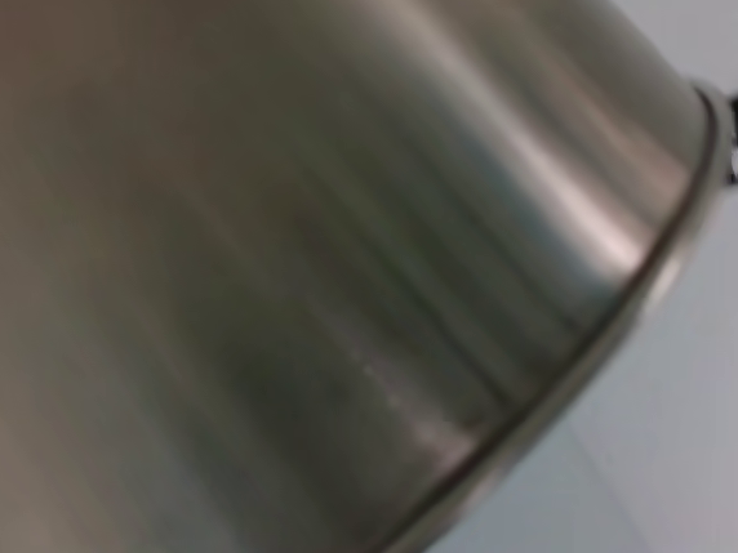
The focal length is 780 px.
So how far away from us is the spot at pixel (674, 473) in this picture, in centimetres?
approx. 57.3 cm

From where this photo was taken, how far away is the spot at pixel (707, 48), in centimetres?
approx. 61.5 cm

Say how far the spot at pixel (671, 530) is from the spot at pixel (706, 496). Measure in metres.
approx. 0.035 m

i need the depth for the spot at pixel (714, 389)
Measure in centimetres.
approx. 57.3 cm

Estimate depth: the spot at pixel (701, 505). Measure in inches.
approx. 22.1 in

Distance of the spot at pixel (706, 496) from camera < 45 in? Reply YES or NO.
YES

